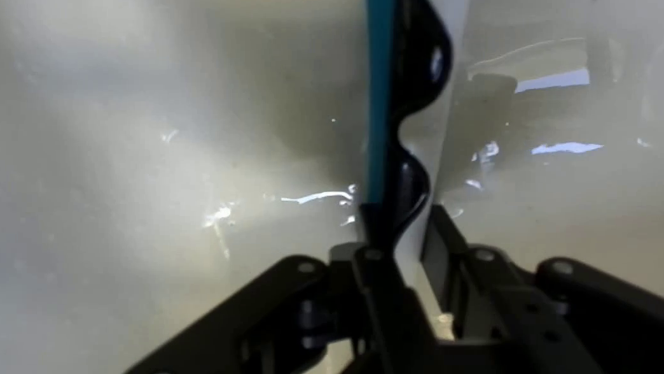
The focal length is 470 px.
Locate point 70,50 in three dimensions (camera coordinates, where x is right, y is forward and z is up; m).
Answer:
(-0.077, 0.136, 0.040)

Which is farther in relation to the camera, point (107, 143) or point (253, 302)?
point (107, 143)

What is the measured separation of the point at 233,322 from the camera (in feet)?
0.32

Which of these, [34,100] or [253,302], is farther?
[34,100]

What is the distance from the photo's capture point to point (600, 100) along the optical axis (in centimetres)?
15.6

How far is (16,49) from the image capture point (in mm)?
129

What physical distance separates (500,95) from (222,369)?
0.12 meters

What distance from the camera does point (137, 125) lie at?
153 millimetres

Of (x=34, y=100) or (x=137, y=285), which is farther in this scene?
(x=137, y=285)

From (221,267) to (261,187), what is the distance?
0.04 meters

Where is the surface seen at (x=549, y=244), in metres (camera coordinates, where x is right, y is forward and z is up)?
(0.085, 0.185, -0.022)

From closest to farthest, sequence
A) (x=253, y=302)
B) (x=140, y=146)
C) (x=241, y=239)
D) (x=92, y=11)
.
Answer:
(x=253, y=302)
(x=92, y=11)
(x=140, y=146)
(x=241, y=239)

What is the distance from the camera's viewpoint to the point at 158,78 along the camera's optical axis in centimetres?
14.9

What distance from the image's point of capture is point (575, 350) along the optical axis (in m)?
0.09

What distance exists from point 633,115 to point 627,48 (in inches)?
0.94

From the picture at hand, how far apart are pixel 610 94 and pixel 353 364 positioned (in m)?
0.13

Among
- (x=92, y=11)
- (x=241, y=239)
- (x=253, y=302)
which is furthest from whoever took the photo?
(x=241, y=239)

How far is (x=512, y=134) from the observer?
0.16m

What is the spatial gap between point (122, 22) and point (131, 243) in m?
0.08

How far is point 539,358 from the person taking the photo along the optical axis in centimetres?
8.2

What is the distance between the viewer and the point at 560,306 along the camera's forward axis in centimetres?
11.5

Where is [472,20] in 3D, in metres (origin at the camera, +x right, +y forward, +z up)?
(0.043, 0.144, 0.051)

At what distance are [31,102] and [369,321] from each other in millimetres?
119
